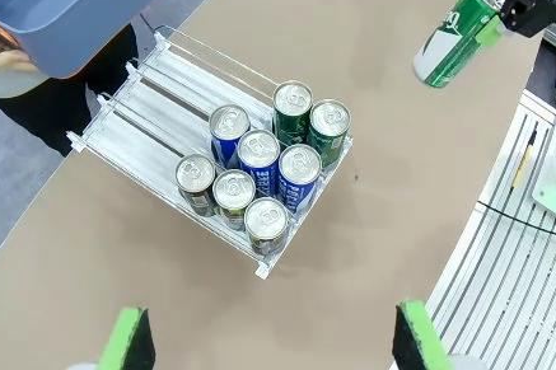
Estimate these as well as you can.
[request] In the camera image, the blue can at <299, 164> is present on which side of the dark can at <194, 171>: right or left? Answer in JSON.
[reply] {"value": "right"}
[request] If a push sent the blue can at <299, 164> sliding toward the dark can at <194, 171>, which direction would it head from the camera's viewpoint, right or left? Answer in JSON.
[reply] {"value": "left"}
